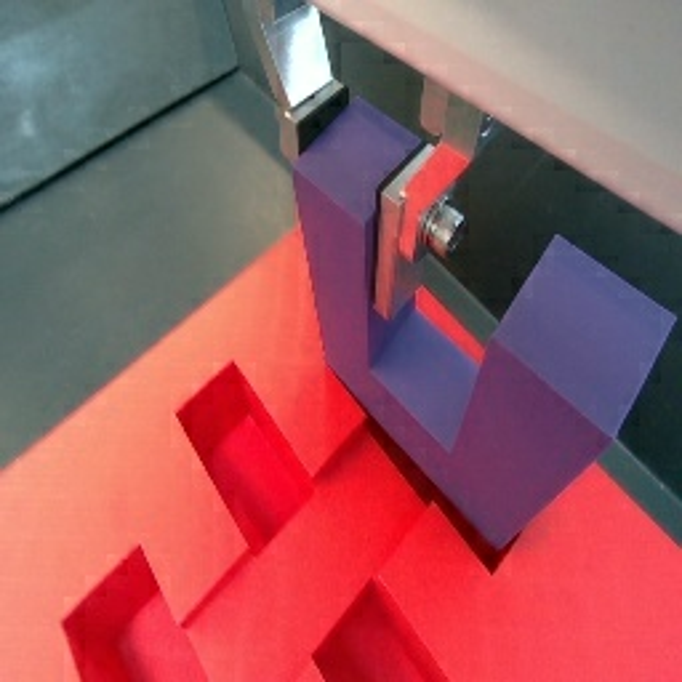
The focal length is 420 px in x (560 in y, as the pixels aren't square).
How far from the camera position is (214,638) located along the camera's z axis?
165 mm

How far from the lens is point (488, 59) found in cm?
6.9

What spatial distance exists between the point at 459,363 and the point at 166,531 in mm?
133

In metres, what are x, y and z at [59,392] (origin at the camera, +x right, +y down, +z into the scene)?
(-0.174, 0.025, 0.262)

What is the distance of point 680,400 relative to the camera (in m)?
0.217

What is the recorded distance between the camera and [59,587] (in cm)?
16.5

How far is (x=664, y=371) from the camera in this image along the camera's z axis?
0.218m

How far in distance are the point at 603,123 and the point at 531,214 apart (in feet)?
0.668

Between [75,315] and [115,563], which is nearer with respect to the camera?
[115,563]

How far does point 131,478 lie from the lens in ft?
0.604

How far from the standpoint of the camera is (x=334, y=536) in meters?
0.181

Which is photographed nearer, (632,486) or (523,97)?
(523,97)

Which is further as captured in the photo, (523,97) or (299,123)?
(299,123)

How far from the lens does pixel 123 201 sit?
1.100 feet

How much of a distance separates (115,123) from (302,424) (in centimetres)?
30.1

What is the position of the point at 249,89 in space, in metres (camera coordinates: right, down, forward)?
(-0.081, -0.182, 0.398)

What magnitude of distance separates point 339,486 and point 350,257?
9.2 centimetres
